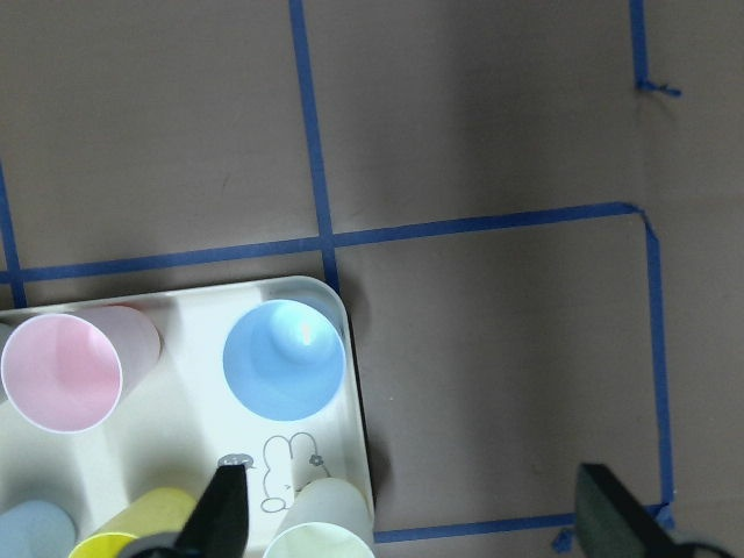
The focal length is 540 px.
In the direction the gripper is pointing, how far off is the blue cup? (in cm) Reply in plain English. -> I'd say 24.3 centimeters.
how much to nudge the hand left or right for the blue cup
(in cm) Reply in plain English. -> My estimate is 8.3 centimeters left.
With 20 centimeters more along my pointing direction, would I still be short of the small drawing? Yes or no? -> Yes
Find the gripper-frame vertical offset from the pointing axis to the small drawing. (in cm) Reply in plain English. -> Roughly 13.1 centimeters down.
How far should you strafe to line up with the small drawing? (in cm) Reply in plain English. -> 8.4 centimeters left or so.
